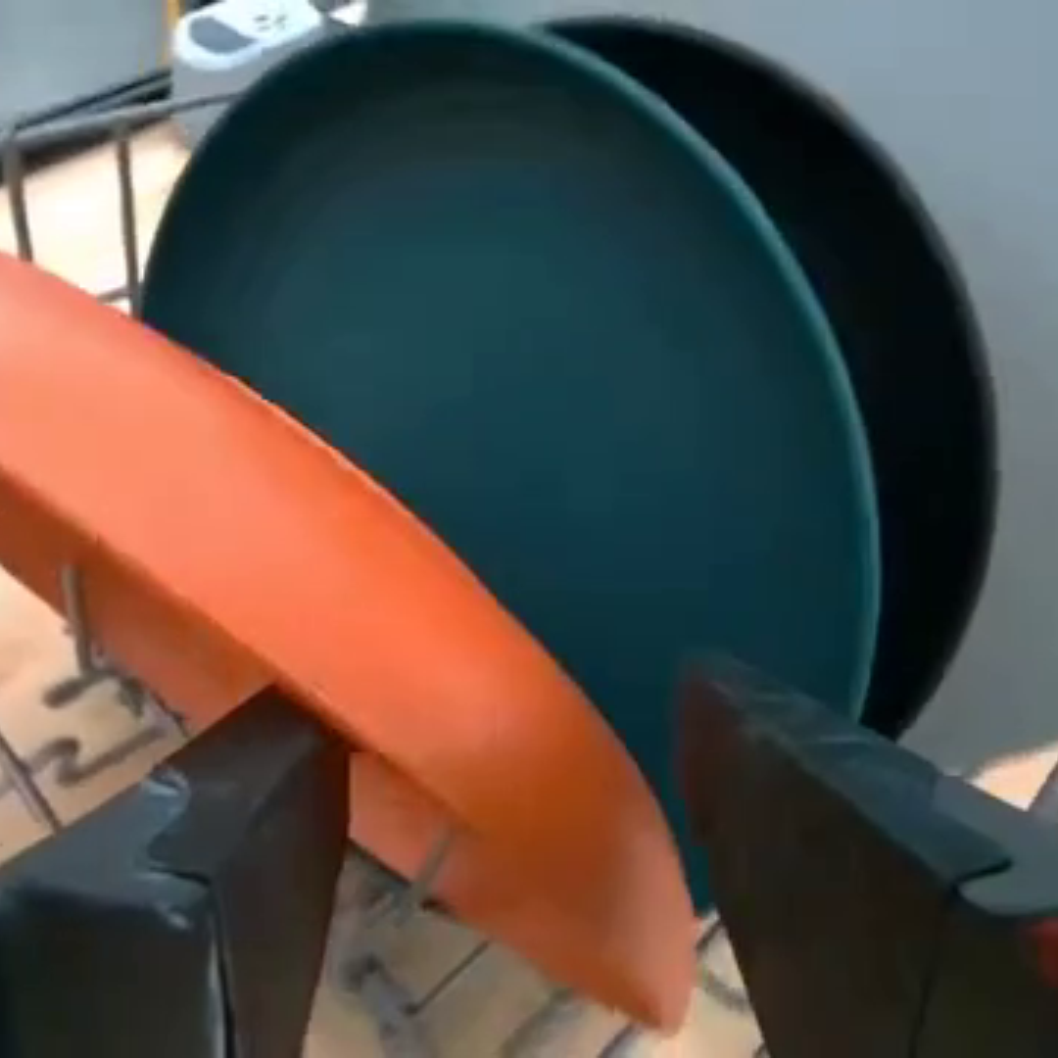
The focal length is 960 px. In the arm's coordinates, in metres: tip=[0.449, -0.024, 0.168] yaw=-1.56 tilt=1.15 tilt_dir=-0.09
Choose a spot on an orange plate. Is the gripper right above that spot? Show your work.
Orange plate: pixel (89, 451)
Spot straight below the gripper: (521, 704)
Offset right in the image: about -0.049 m
Offset up in the image: about 0.006 m
Image right, in the arm's axes = (cos(yaw), sin(yaw)) = (cos(-1.56), sin(-1.56)) = (0.011, -1.000)
Image up, in the arm's axes = (-sin(yaw), cos(yaw)) = (1.000, 0.011)
Move = offset right * image right + offset up * image up = -0.049 * (0.011, -1.000) + 0.006 * (1.000, 0.011) = (0.005, 0.049) m
Goal = tip + move = (0.449, -0.024) + (0.005, 0.049) = (0.454, 0.025) m
Length of the move = sqrt(0.005^2 + 0.049^2) = 0.049 m
Lined up (within 0.02 m)? 0.049 >= 0.02, so no
